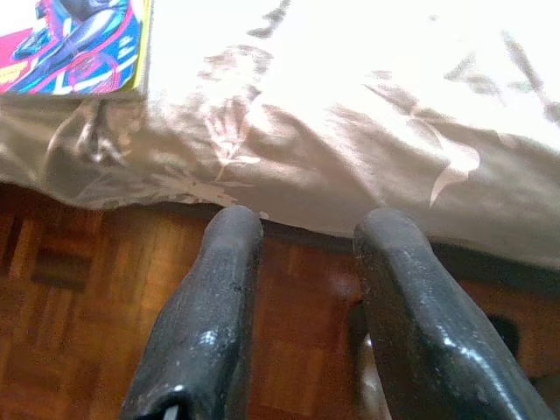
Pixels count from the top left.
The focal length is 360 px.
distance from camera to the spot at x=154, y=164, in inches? The depth is 11.0 in.
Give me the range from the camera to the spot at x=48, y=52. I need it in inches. Estimated at 9.8 in.
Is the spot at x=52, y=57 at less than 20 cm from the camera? No.
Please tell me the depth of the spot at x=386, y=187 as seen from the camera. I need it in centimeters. It's about 24.2 cm away.
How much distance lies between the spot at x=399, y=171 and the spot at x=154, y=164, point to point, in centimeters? Roughly 18.6 cm.
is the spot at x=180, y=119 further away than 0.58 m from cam No.
